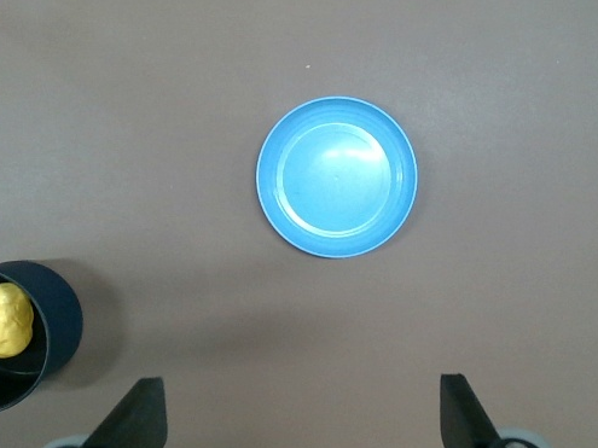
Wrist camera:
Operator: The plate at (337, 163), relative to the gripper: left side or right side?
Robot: Right, I think.
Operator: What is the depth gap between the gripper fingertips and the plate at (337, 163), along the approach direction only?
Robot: Estimated 43.6 cm.
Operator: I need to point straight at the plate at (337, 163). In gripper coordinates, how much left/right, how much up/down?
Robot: Move 2.0 cm to the right and 7.2 cm up.
